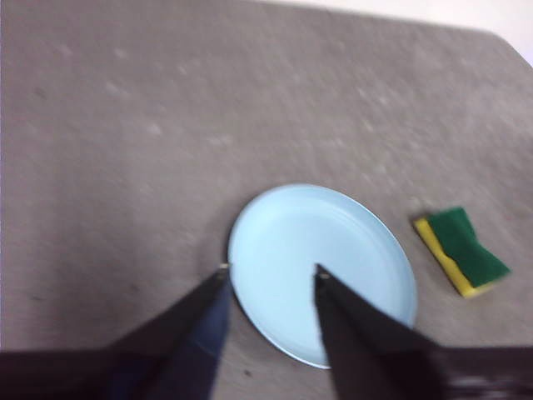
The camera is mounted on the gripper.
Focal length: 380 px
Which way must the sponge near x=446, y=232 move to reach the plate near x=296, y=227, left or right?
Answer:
left
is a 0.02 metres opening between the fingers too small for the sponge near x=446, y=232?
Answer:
yep
